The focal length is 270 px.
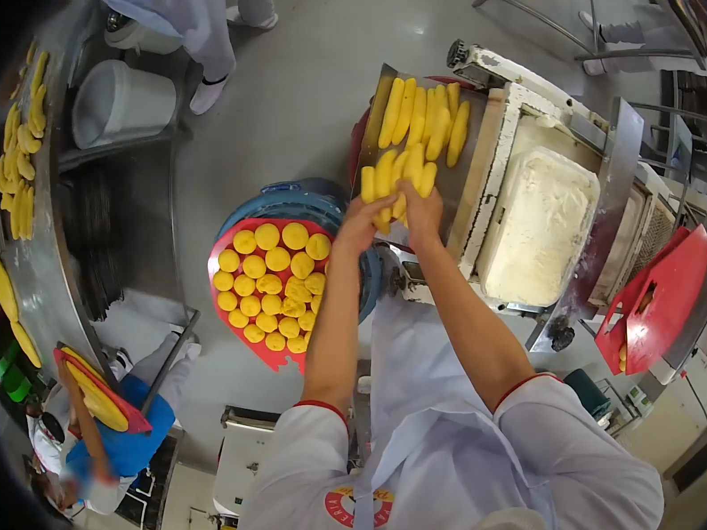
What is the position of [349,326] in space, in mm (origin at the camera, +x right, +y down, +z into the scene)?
(-7, 100, 442)

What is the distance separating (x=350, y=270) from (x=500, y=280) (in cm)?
27.4

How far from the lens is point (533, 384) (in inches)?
8.91

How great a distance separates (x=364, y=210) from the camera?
0.457 metres

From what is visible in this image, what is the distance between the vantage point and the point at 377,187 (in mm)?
473

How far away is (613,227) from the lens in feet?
1.131

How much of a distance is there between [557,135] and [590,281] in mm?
303

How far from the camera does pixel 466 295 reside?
33.9 cm

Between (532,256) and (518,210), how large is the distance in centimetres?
9.9

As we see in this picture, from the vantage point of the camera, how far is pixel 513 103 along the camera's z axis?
0.318 metres

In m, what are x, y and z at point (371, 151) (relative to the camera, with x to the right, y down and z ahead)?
(0.034, -0.234, 0.533)

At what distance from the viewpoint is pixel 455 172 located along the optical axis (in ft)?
1.976

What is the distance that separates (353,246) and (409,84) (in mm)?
357

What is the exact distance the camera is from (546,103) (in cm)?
31.0

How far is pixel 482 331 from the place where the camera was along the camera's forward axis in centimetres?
30.7

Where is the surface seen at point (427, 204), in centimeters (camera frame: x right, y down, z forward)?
(12.4, -10.2, 43.9)
